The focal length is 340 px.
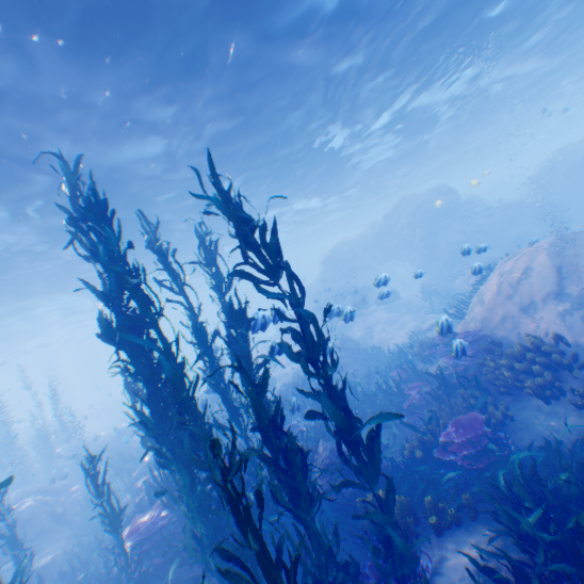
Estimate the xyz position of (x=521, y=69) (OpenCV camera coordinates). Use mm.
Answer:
(14209, -13729, 20213)

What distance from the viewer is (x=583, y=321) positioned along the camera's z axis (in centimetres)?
811

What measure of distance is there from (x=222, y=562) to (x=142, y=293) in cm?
475

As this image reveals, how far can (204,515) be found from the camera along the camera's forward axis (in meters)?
6.18

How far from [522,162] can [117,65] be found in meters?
78.1

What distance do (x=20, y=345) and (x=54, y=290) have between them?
861 inches

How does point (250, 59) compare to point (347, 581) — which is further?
point (250, 59)

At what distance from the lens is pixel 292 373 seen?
78.7ft

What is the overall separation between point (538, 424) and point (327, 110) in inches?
583

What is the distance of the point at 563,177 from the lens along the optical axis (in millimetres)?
27902

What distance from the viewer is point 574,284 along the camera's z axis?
8.76 m

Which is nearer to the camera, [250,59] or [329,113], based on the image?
[250,59]

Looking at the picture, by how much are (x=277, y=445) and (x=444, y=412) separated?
6.72 m

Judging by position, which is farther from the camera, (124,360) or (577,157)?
(577,157)

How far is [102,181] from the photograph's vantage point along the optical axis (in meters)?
14.5

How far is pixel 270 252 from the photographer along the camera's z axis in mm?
5215

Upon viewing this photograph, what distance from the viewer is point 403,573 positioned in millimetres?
5176

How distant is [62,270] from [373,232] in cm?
2541

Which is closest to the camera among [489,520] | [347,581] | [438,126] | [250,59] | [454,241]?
[347,581]

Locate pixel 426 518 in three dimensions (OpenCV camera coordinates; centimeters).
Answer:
(268, 447, 672)

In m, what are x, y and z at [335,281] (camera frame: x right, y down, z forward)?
(4.50, -1.06, 34.89)

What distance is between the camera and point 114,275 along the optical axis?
6.07 meters

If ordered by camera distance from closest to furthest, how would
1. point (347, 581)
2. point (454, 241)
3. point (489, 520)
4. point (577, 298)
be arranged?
1. point (347, 581)
2. point (489, 520)
3. point (577, 298)
4. point (454, 241)
